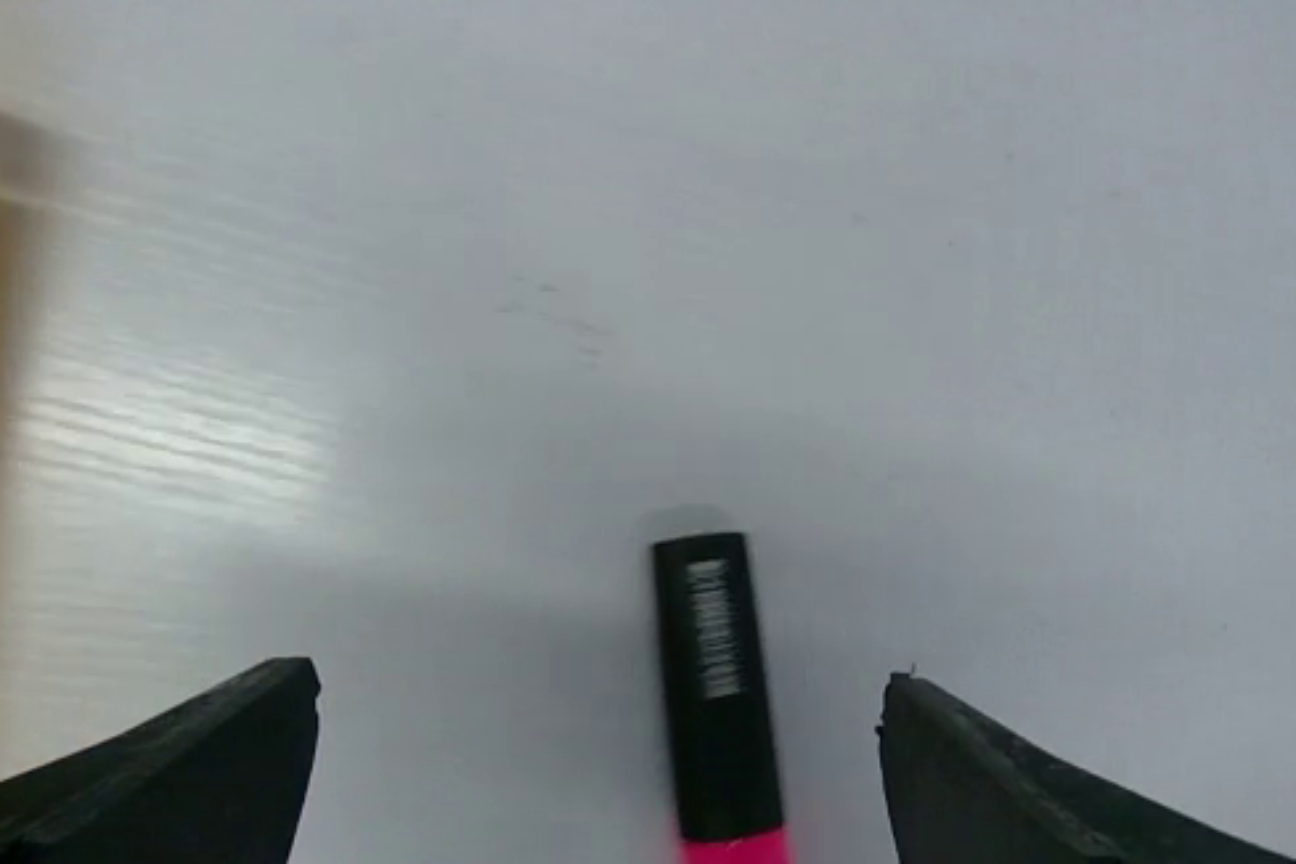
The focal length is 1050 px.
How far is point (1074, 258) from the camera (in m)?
0.271
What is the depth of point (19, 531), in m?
0.221
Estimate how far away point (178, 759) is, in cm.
10.7
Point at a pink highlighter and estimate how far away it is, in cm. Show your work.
Pixel: (735, 860)
Edge pixels: (672, 755), (772, 742)
Size in pixels = sqrt((772 - 672)^2 + (755 - 742)^2) = 101 px
Actual size: about 2.4 cm
Depth = focal length * actual size / size in pixels = 1050 * 2.4 / 101 = 25.0 cm
